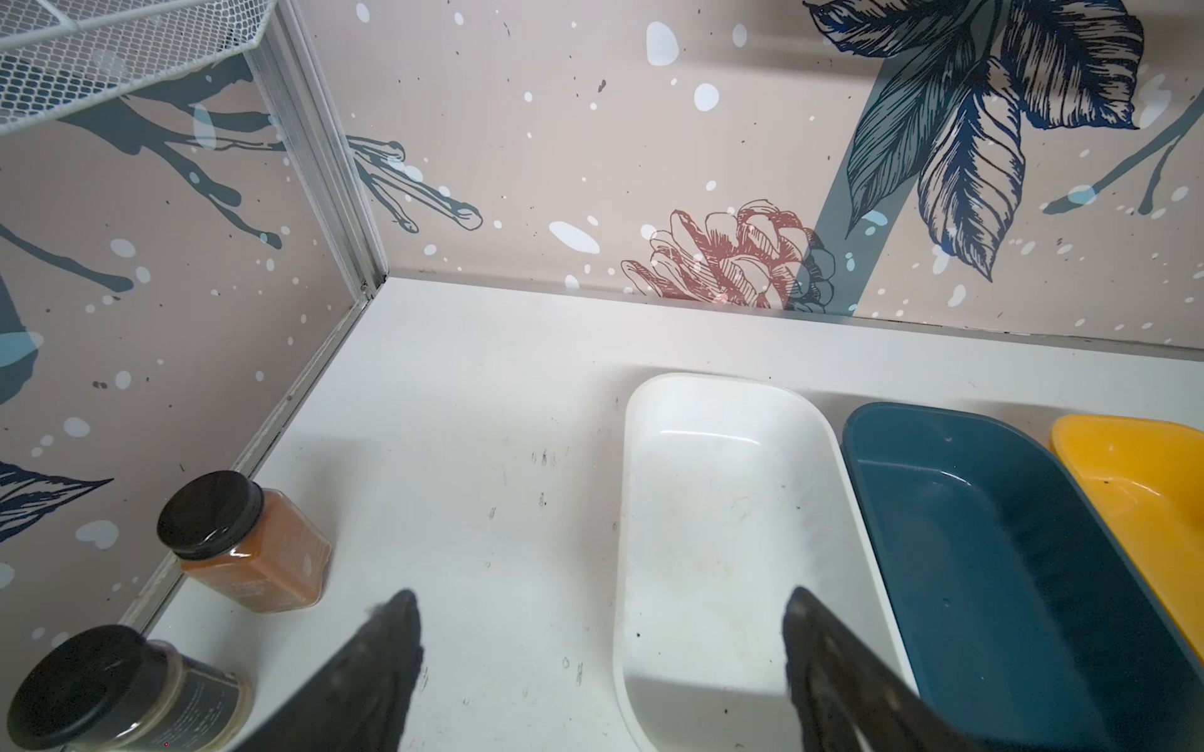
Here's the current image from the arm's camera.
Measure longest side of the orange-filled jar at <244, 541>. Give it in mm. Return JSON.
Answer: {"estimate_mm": 105}
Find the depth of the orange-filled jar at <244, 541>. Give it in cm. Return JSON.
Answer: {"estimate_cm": 23.2}
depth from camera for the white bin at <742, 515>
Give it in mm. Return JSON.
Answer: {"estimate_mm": 345}
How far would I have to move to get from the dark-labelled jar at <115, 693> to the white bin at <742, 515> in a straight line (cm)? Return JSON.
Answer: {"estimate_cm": 36.2}
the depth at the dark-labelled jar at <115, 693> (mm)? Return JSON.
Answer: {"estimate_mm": 177}
